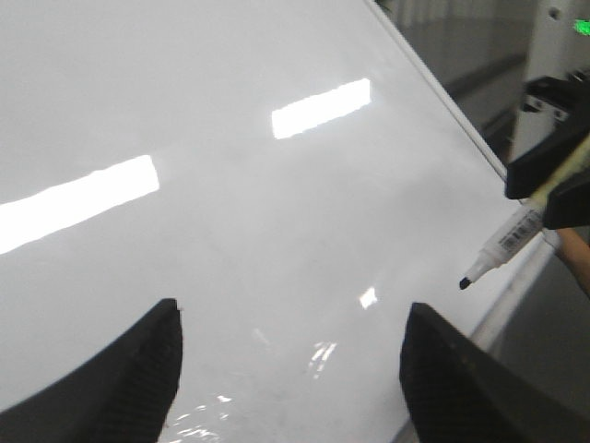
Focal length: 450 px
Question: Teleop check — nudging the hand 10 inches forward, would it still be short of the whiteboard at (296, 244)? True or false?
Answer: False

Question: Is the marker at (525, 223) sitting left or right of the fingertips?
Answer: right

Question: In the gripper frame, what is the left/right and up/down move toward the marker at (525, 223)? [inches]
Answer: right: 4.7, down: 0.8

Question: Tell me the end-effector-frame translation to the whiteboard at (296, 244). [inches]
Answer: right: 0.2, down: 2.9, forward: 8.0

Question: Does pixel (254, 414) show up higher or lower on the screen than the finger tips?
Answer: Lower

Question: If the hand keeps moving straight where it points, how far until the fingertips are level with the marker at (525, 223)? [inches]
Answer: 4.6

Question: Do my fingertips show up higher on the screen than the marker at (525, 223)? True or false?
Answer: False

